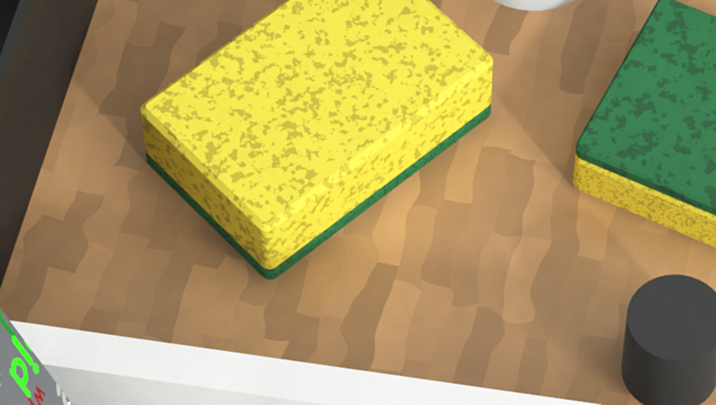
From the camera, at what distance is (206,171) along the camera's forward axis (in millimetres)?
1079

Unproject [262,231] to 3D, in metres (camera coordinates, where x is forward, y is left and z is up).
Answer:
(1.068, 0.031, -0.009)

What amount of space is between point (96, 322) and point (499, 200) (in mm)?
142

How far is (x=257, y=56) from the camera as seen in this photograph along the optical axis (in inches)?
43.37

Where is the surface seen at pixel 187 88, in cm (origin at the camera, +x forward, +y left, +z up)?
(109.5, 5.7, 3.8)

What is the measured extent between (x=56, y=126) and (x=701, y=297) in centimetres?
23.5

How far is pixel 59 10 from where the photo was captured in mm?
1103

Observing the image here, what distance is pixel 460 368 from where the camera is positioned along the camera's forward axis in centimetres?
107.6

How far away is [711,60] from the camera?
110.7 centimetres

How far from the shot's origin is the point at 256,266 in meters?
1.093

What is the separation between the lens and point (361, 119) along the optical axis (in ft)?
3.568

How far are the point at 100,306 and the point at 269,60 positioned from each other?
0.100 m

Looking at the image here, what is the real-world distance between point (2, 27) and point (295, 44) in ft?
0.369

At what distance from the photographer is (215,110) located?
3.577ft
